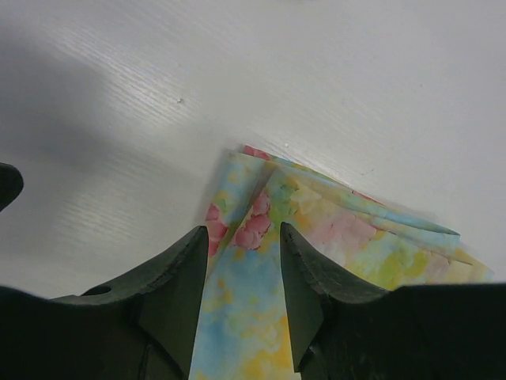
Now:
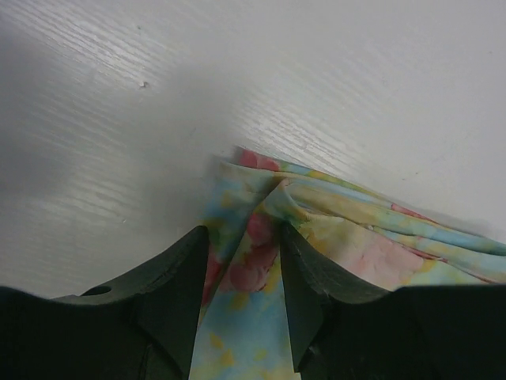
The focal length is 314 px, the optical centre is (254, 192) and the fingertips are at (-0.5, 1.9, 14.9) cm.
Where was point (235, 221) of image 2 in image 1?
[237, 194]
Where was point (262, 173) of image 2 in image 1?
[257, 160]
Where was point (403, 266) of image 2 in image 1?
[362, 234]
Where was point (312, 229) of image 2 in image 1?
[299, 204]
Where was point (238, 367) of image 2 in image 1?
[236, 305]
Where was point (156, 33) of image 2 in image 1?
[190, 69]
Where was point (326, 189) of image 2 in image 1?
[305, 176]
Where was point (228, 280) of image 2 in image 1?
[233, 240]
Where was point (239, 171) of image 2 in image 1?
[240, 157]
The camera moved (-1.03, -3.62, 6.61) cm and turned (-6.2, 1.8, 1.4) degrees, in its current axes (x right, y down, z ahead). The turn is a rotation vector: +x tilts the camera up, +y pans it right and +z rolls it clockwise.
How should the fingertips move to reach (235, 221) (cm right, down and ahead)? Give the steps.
Same point in image 1: (237, 194)
Lens distortion: small
Without the rotation = (237, 194) rotated by (6.2, -1.8, -1.4) degrees = (227, 160)
Disparity in y = 160 − 221 = -61 px
Pixels from centre = 160 − 192 = -32 px
Depth = (focal length × move down − pixels from centre × move ahead) / disparity = (314 × (-3.62) − (-32) × 6.61) / (-61) = (-1136.68 − (-211.52)) / (-61) = -925.16 / (-61) = 15.2 cm
Right of the camera = (x − centre x) × depth / focal length = (235 − 254) × 15.2 / 314 = -0.9 cm
Down from the camera = (y − centre y) × depth / focal length = (221 − 192) × 15.2 / 314 = 1.4 cm
Offset = (right, down, depth) − fingertips = (-0.9, 1.4, 15.2) − (-0.5, 1.9, 14.9) = (-0.4, -0.5, 0.3) cm
Between the fingers? maybe
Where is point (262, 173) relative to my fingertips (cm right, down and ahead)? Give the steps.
Same point in image 1: (257, 160)
Lens distortion: small
Without the rotation = (257, 160) rotated by (6.2, -1.8, -1.4) degrees = (246, 125)
Disparity in y = 125 − 173 = -48 px
Pixels from centre = 125 − 192 = -67 px
Depth = (focal length × move down − pixels from centre × move ahead) / disparity = (314 × (-3.62) − (-67) × 6.61) / (-48) = (-1136.68 − (-442.87)) / (-48) = -693.81 / (-48) = 14.5 cm
Right of the camera = (x − centre x) × depth / focal length = (262 − 254) × 14.5 / 314 = 0.4 cm
Down from the camera = (y − centre y) × depth / focal length = (173 − 192) × 14.5 / 314 = -0.9 cm
Offset = (right, down, depth) − fingertips = (0.4, -0.9, 14.5) − (-0.5, 1.9, 14.9) = (0.9, -2.8, -0.4) cm
Between the fingers? no
